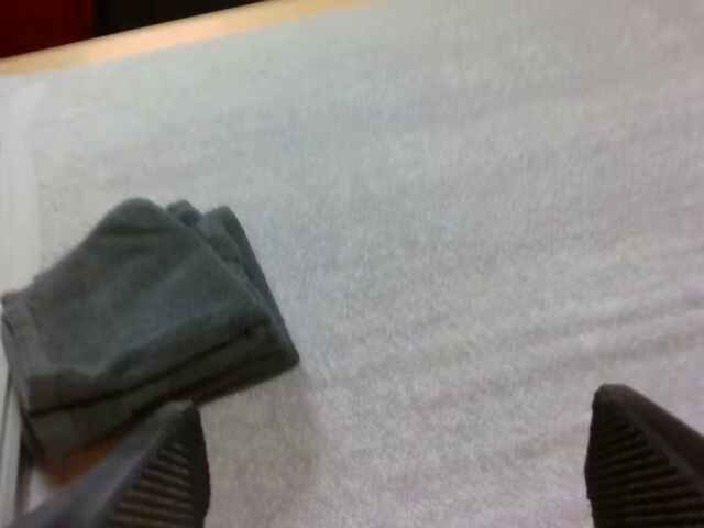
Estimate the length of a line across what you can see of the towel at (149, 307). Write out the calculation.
Real size ~ 16.9 cm
Edges: (9, 361), (257, 266)
Size in pixels = sqrt((257 - 9)**2 + (361 - 266)**2) = 266 px
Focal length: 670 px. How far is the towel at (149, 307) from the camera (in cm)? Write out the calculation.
Distance = focal length * real size / size in pixels = 670 * 16.9 / 266 = 42.6 cm
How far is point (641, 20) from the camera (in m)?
0.684
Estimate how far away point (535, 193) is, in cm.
53.5
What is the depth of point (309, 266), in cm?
50.7
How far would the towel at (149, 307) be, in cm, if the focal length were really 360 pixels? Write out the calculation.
Distance = focal length * real size / size in pixels = 360 * 16.9 / 266 = 22.9 cm
